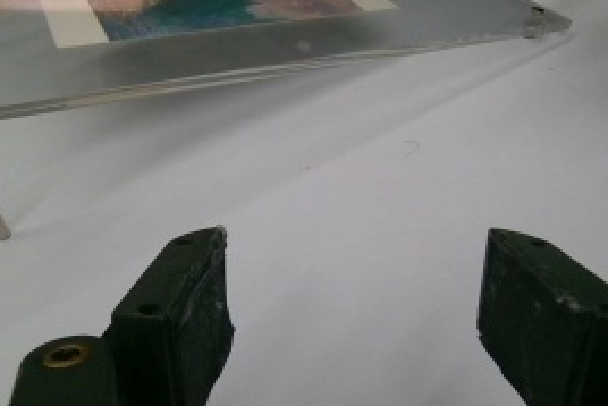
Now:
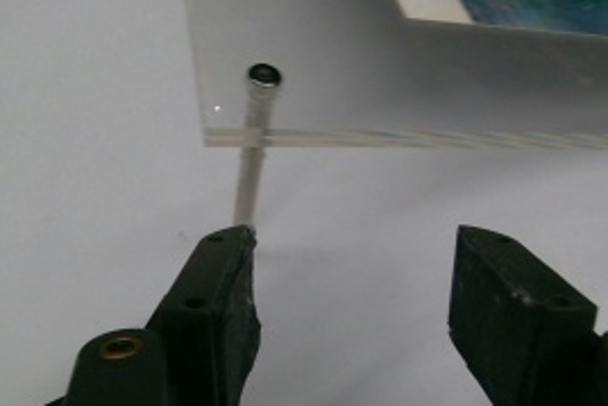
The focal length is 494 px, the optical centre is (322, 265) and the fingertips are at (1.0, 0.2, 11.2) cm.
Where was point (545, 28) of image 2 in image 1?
[168, 33]
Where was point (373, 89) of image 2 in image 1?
[39, 89]
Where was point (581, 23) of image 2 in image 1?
[202, 26]
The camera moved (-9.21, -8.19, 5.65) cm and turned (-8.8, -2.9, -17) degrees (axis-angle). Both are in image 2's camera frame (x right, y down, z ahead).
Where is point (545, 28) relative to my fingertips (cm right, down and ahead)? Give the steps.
In image 1: (168, 33)
Lens distortion: small
Without the rotation = (168, 33) rotated by (8.8, 2.9, 17) degrees = (273, -99)
Shift in x = 273 - 545 = -272 px
Pixels from centre = 273 - 322 = -49 px
Depth = (focal length * move right - pixels from centre * move ahead) / shift = (494 * (-9.21) - (-49) * 5.65) / (-272) = (-4549.74 - (-276.85)) / (-272) = -4272.89 / (-272) = 15.7 cm
Right of the camera = (x - centre x) * depth / focal length = (545 - 322) * 15.7 / 494 = 7.1 cm
Down from the camera = (y - centre y) * depth / focal length = (28 - 265) * 15.7 / 494 = -7.5 cm
From the fingertips = (right, down, depth) - fingertips = (7.1, -7.5, 15.7) - (1.0, 0.2, 11.2) = (6.1, -7.7, 4.5) cm
Is that point where the fingertips would close? no
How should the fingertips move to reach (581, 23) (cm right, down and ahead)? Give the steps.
In image 1: (202, 26)
Lens distortion: small
Without the rotation = (202, 26) rotated by (8.8, 2.9, 17) degrees = (311, -97)
Shift in x = 311 - 581 = -270 px
Pixels from centre = 311 - 322 = -11 px
Depth = (focal length * move right - pixels from centre * move ahead) / shift = (494 * (-9.21) - (-11) * 5.65) / (-270) = (-4549.74 - (-62.15)) / (-270) = -4487.59 / (-270) = 16.6 cm
Right of the camera = (x - centre x) * depth / focal length = (581 - 322) * 16.6 / 494 = 8.7 cm
Down from the camera = (y - centre y) * depth / focal length = (23 - 265) * 16.6 / 494 = -8.1 cm
From the fingertips = (right, down, depth) - fingertips = (8.7, -8.1, 16.6) - (1.0, 0.2, 11.2) = (7.7, -8.3, 5.4) cm
Is that point where the fingertips would close? no
